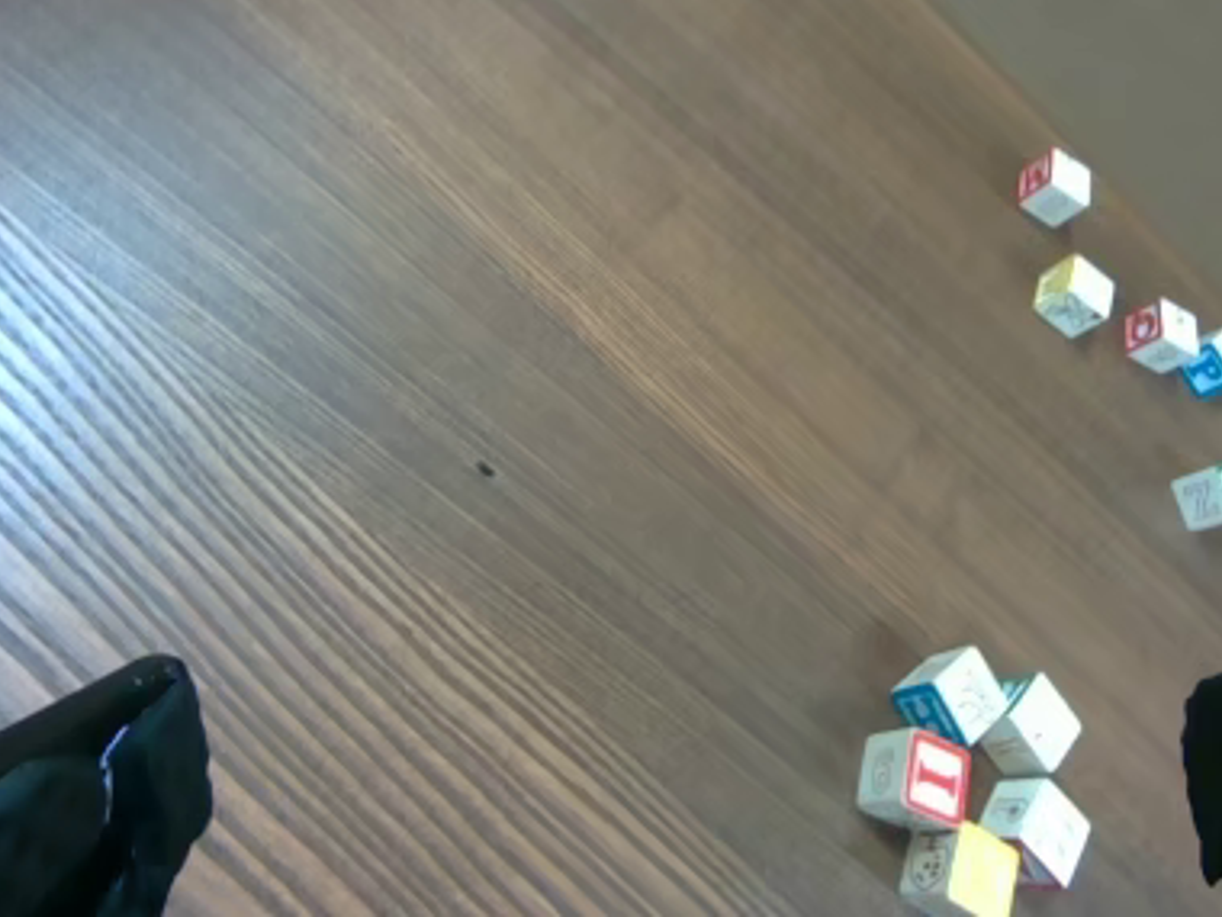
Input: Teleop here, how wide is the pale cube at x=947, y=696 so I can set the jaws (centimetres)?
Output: About 3.6 cm
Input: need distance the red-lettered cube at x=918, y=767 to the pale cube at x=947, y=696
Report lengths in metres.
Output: About 0.032 m
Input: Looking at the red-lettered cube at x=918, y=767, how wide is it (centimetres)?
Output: About 3.9 cm
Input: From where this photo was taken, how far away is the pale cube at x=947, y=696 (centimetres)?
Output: About 41.7 cm
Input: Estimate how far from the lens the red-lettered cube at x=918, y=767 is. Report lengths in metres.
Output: About 0.397 m
